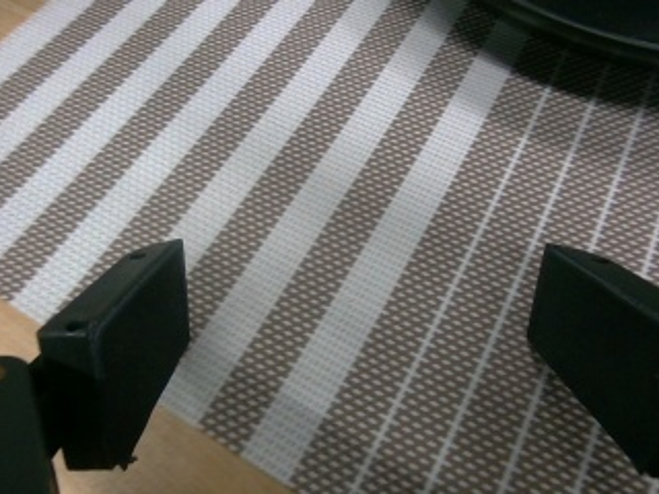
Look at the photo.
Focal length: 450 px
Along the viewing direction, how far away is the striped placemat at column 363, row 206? 4.6in
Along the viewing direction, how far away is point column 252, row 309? 4.2in
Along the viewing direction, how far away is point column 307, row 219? 4.6in
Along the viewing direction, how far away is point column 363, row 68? 5.4in
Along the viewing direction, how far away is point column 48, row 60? 5.5in
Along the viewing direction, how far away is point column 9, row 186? 4.7in
